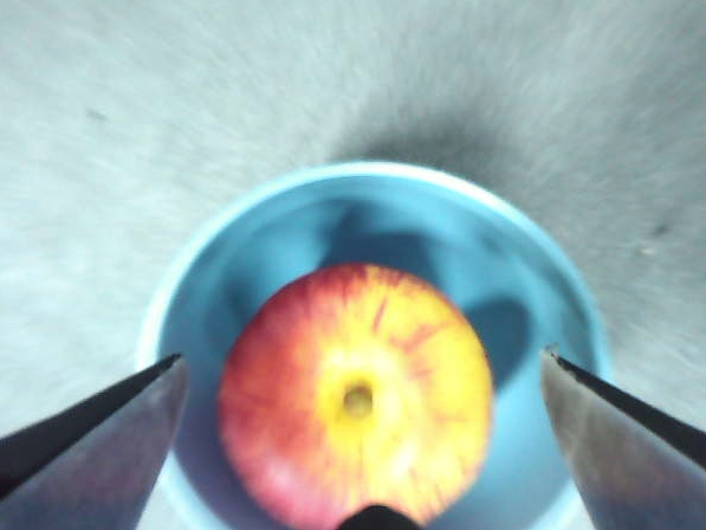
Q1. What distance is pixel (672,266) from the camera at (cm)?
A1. 17.9 cm

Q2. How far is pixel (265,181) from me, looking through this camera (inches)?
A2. 7.2 in

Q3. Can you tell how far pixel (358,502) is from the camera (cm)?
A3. 12.8 cm

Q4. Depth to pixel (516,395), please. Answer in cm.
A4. 17.0 cm

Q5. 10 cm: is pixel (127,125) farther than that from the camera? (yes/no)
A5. yes

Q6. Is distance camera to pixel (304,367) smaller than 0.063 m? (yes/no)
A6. no

